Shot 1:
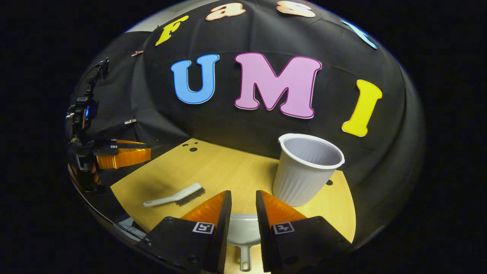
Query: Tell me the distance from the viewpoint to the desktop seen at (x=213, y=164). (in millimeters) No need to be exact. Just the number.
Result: 657
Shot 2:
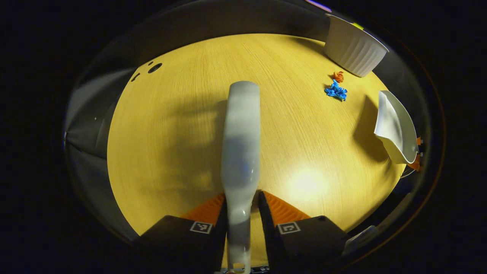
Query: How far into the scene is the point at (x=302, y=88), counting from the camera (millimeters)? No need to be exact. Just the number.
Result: 181
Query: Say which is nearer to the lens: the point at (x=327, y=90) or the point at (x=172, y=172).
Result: point at (x=172, y=172)
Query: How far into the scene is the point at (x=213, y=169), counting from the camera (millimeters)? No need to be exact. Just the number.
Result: 150
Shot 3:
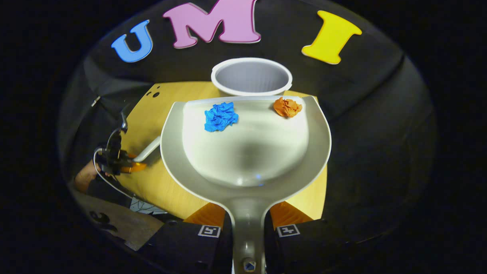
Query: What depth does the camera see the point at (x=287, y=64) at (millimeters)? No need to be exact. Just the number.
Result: 422
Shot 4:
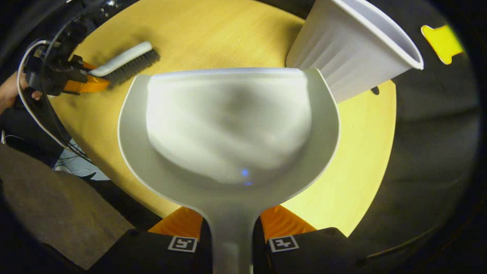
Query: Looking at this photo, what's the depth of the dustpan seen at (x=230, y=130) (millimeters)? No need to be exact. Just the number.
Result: 161
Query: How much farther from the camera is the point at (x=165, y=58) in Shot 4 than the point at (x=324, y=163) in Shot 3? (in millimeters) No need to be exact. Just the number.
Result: 225
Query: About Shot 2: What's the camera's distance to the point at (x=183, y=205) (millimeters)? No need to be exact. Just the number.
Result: 135
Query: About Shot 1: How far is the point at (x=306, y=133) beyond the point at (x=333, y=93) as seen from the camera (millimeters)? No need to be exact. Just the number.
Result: 160
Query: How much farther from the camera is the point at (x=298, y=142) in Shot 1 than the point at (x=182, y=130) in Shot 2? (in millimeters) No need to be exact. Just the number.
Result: 309
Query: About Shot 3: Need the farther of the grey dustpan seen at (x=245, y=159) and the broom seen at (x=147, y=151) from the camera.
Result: broom
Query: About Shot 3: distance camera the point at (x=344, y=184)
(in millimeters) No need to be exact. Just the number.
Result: 359
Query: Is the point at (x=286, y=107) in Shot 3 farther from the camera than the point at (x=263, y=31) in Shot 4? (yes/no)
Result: No.
